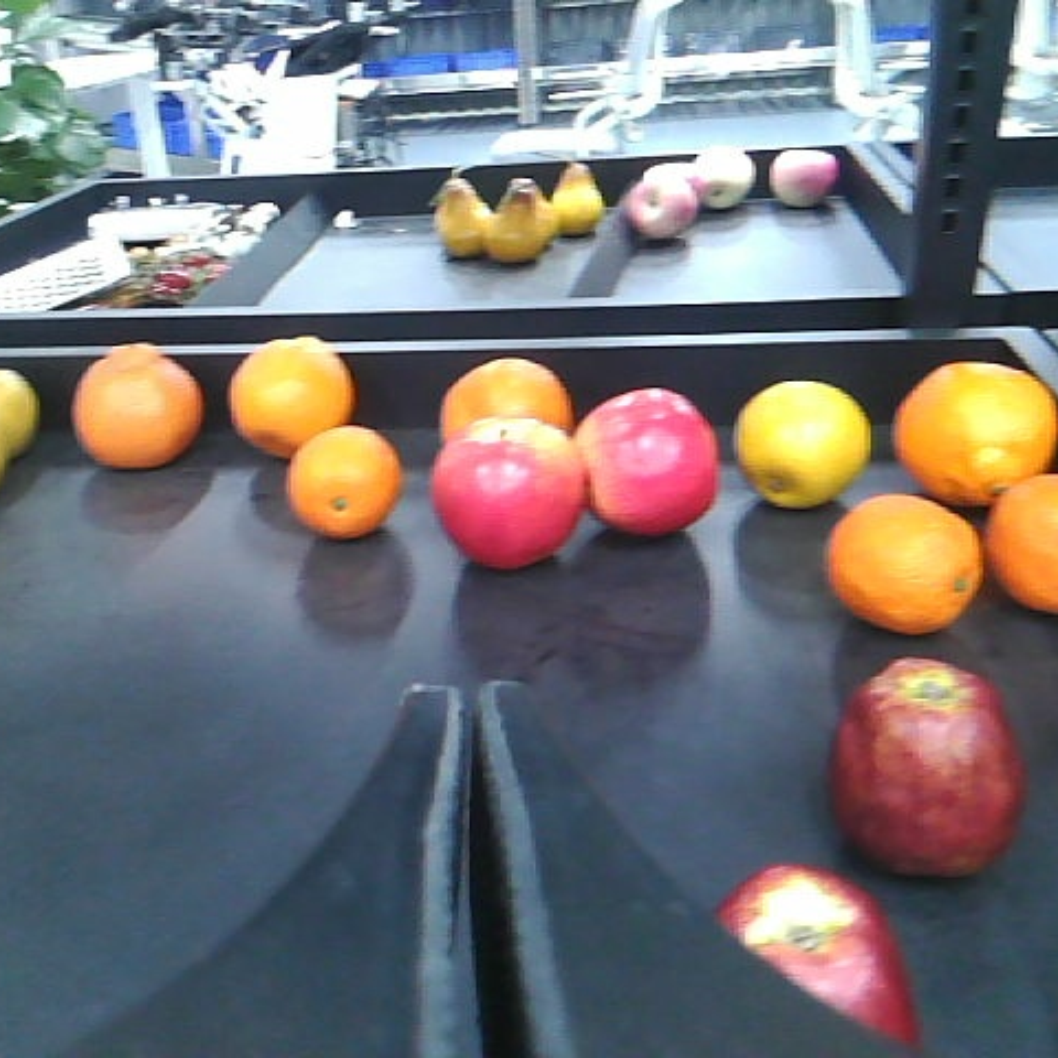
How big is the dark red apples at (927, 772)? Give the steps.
Actual size ≈ 8.3 cm
Endpoints: (927, 660), (927, 876)
Apparent size = 876 - 660 = 216 px
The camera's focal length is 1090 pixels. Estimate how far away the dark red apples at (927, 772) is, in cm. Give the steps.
Depth = focal length × actual size / apparent size = 1090 × 8.3 / 216 = 41.9 cm
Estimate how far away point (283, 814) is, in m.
0.507
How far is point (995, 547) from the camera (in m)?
0.605
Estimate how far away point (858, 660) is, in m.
0.579
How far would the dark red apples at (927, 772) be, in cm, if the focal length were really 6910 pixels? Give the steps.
Depth = focal length × actual size / apparent size = 6910 × 8.3 / 216 = 265.5 cm
